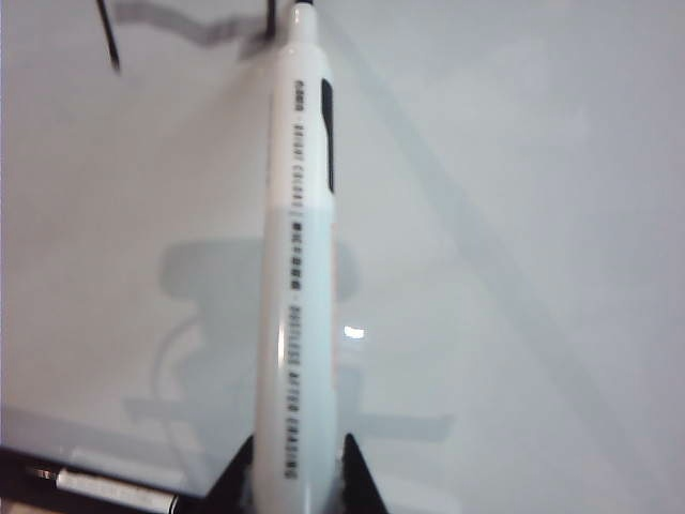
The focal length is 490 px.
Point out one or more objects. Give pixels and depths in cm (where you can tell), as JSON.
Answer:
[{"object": "marker pen", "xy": [297, 269], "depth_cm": 9.3}, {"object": "whiteboard", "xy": [514, 214]}]

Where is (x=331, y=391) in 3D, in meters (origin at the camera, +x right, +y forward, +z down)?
(-0.003, 0.089, 0.025)

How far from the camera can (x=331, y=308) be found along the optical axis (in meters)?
0.093

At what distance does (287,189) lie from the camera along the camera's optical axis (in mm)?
98

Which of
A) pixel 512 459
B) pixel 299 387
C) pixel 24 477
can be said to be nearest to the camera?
pixel 299 387

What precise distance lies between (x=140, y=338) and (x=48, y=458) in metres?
0.175

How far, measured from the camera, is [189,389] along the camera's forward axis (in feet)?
1.112

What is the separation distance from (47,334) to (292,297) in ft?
1.117

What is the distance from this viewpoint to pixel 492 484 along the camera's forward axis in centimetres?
29.2

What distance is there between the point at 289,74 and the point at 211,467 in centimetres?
32.9

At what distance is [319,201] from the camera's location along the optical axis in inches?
3.92

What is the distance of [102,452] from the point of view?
0.385 m

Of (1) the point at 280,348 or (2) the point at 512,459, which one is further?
(2) the point at 512,459

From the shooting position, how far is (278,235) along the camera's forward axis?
95 mm

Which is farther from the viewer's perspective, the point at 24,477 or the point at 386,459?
the point at 24,477

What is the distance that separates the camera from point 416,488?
30.3 cm

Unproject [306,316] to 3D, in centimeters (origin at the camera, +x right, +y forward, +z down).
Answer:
(-0.8, 9.0, 1.1)

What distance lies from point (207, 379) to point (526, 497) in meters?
0.216
